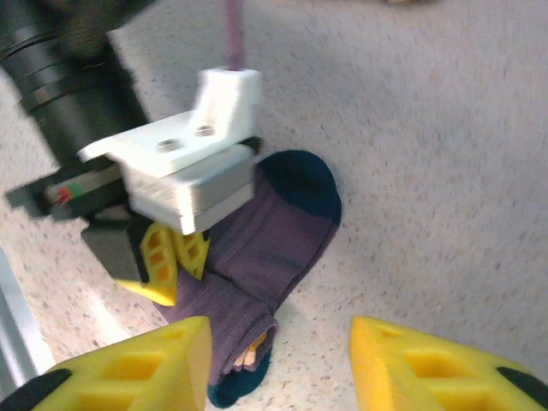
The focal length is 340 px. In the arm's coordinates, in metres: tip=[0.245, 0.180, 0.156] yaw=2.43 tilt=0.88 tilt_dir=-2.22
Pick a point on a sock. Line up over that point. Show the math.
Sock: at (241, 318)
Where the gripper would land: (297, 347)
Gap right in the image: about -0.031 m
Gap up in the image: about 0.015 m
Image right, in the arm's axes = (cos(yaw), sin(yaw)) = (cos(2.43), sin(2.43)) = (-0.757, 0.653)
Image up, in the arm's axes = (-sin(yaw), cos(yaw)) = (-0.653, -0.757)
Move = gap right * image right + gap up * image up = -0.031 * (-0.757, 0.653) + 0.015 * (-0.653, -0.757) = (0.014, -0.032) m
Target = tip + move = (0.245, 0.180) + (0.014, -0.032) = (0.259, 0.148) m
Length of the move = sqrt(0.014^2 + (-0.032)^2) = 0.035 m
Lined up before moving (within 0.02 m)? 0.035 >= 0.02, so no
